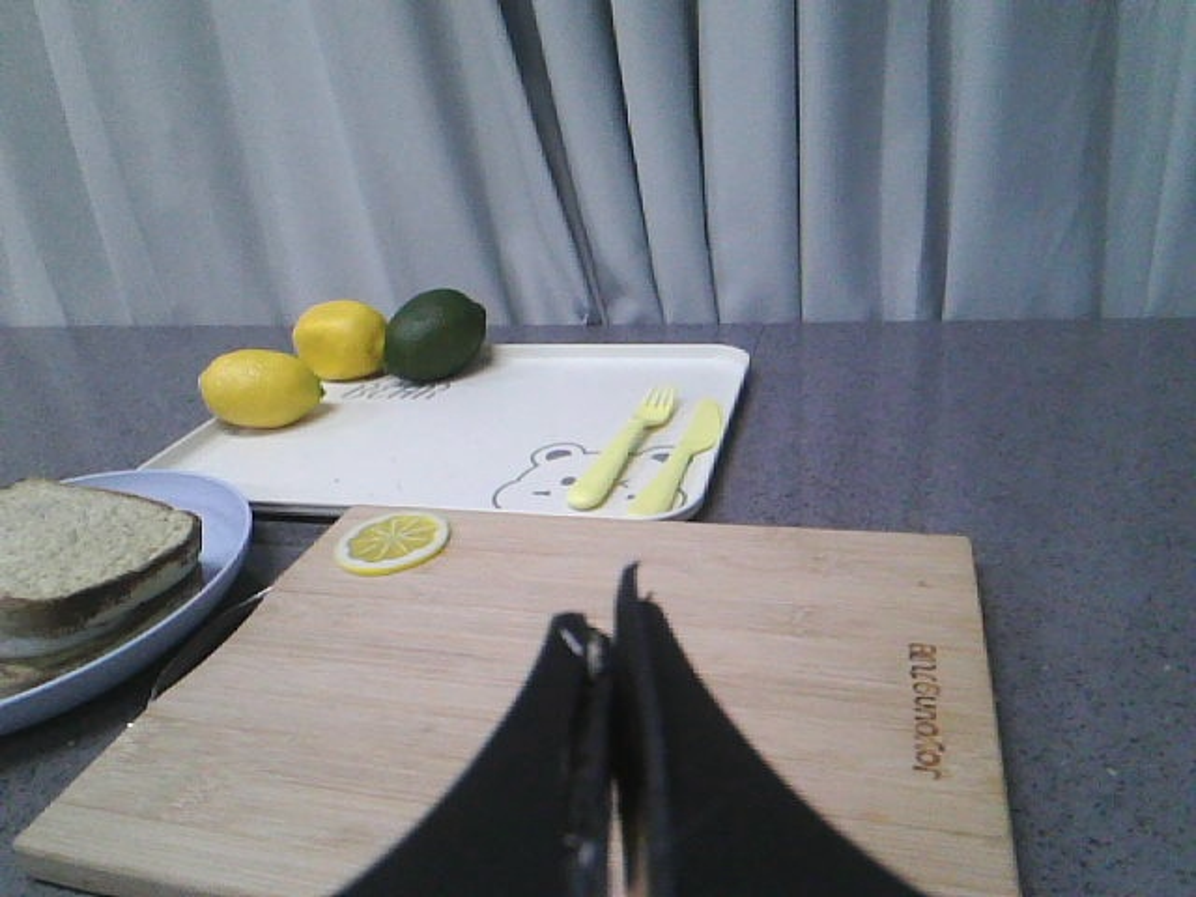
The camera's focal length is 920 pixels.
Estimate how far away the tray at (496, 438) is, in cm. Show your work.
True size ≈ 35.1 cm
Edge pixels: (193, 430), (683, 430)
Size in the image = 683 - 193 = 490 px
Depth = focal length × true size / size in the image = 920 × 35.1 / 490 = 65.9 cm
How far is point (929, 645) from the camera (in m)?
0.365
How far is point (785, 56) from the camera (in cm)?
69.8
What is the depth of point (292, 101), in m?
0.844
